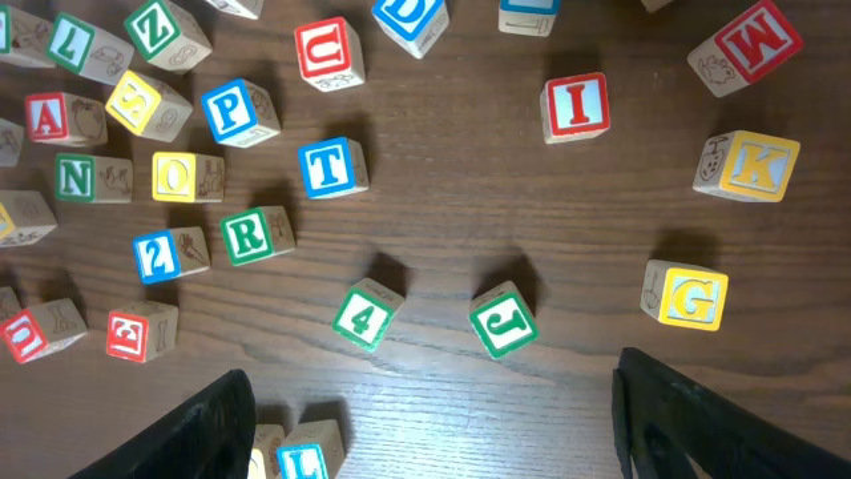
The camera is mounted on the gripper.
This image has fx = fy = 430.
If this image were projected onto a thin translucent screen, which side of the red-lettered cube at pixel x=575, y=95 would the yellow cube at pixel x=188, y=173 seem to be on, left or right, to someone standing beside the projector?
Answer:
left
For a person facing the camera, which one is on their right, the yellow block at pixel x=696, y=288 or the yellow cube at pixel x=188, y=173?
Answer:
the yellow cube
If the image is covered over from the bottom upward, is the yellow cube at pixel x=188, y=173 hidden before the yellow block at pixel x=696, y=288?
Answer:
no
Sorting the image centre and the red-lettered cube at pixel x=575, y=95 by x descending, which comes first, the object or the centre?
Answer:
the object
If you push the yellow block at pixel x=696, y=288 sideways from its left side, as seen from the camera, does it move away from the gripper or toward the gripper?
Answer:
away from the gripper
